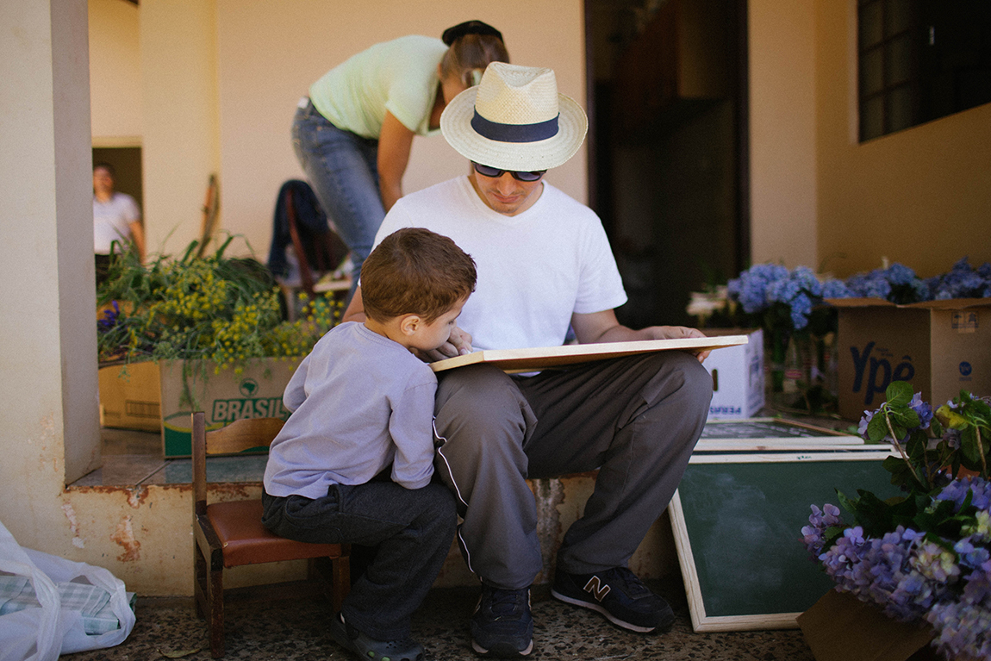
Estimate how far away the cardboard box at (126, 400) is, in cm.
275.4
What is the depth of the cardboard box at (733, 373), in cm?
274.0
